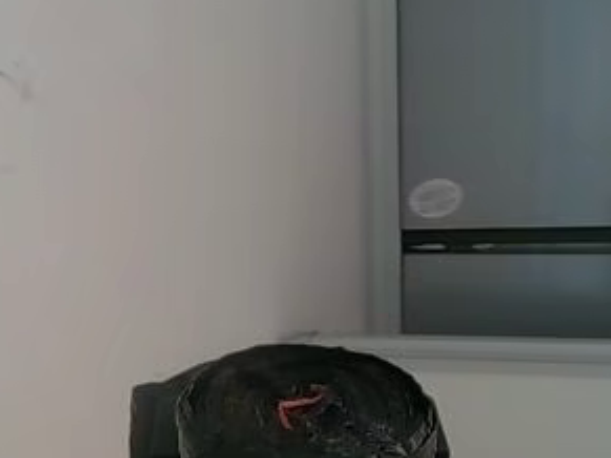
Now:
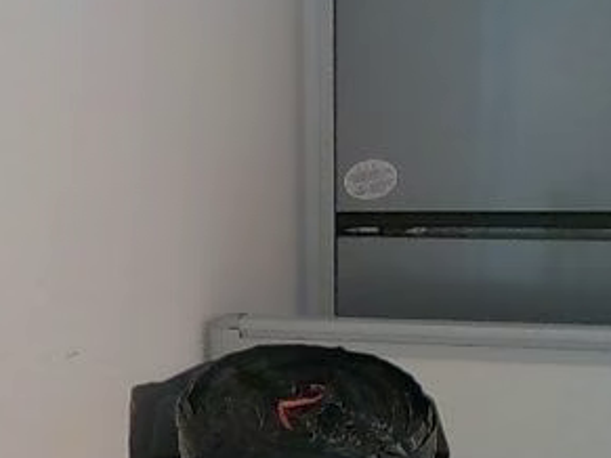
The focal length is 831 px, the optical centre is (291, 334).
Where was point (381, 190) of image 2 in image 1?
[446, 208]
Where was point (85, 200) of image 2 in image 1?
[168, 230]
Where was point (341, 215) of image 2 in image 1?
[407, 233]
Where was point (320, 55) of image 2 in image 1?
[385, 80]
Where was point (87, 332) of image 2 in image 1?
[170, 353]
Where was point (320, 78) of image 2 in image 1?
[385, 102]
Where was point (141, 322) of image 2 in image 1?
[219, 342]
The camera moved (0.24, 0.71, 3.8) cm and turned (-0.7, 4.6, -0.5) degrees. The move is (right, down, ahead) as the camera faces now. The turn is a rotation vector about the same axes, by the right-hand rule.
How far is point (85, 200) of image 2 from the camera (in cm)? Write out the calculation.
Same point in image 1: (168, 230)
Lens distortion: small
Corrected for the turn = (168, 230) rotated by (0.7, -4.6, 0.5) degrees = (100, 217)
Shift in y = 217 - 200 = 17 px
Pixels from centre = 217 - 334 = -117 px
Depth = (focal length × move down - pixels from centre × move ahead) / shift = (831 × 0.71 - (-117) × 3.8) / 17 = (590.01 - (-444.6)) / 17 = 1034.61 / 17 = 60.9 cm
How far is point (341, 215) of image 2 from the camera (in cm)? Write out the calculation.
Same point in image 1: (407, 233)
Lens distortion: small
Corrected for the turn = (407, 233) rotated by (0.7, -4.6, 0.5) degrees = (341, 224)
Shift in y = 224 - 215 = 9 px, too small to triangulate
Estimated depth ≈ 106.0 cm
